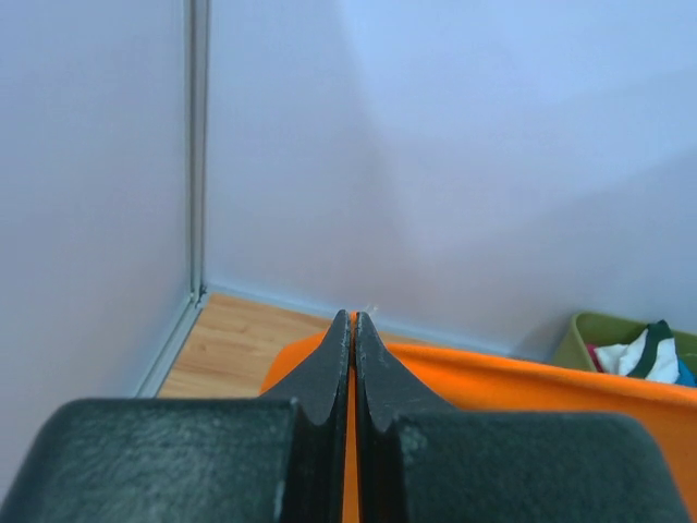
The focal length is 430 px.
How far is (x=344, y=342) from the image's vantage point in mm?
112

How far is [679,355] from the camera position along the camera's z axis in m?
0.949

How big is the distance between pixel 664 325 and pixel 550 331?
0.225 metres

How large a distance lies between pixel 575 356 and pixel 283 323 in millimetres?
593

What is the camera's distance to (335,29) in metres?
0.629

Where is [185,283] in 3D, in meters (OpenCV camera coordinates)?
(-0.363, 0.041, 0.905)

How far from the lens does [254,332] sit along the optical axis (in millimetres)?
867

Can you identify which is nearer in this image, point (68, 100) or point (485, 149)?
point (68, 100)

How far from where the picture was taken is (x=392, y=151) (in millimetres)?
736

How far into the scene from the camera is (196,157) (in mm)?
755

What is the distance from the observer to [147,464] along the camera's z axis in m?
0.030

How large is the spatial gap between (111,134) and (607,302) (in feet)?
3.095

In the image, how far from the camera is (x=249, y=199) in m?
0.818

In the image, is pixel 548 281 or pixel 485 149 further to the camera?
pixel 548 281

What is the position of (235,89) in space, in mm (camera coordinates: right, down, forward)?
(-197, -287, 694)

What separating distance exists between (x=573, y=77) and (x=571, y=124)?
74mm

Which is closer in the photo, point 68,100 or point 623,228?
point 68,100

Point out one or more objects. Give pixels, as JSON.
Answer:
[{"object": "orange t-shirt", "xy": [523, 387]}]
